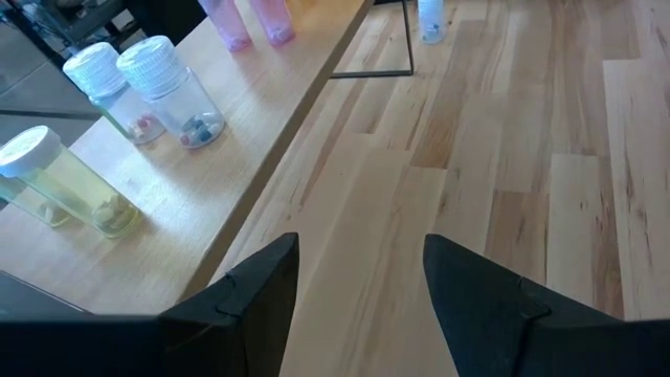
If the image were flipped so that up becomes down, which side of the pink bottle @ column 228, row 32 would the white cap @ column 31, row 151 be on, right or left? Answer: left
Suppose a detector swapped the horizontal pixel positions of the white cap @ column 31, row 151 and the pink bottle @ column 228, row 32, with x growing rightward. Would the x-value it gives the white cap @ column 31, row 151 be too small or too large? Answer: too large
A curtain is raised over the photo from its bottom edge. Which of the pink bottle @ column 228, row 32 or the white cap @ column 31, row 151 gets covered first? Answer: the white cap
Which of the pink bottle @ column 228, row 32 or the white cap @ column 31, row 151 sits with a smaller gap to the image's upper border? Answer: the pink bottle
